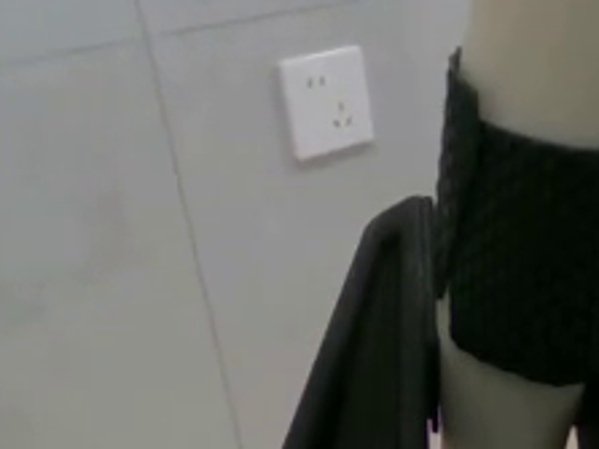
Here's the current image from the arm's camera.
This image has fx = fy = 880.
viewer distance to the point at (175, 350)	25.9in.
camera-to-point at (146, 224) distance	24.8in.
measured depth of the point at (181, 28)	24.3in.
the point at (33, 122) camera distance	22.8in.
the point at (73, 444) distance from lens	24.7in.
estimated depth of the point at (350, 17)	27.3in.
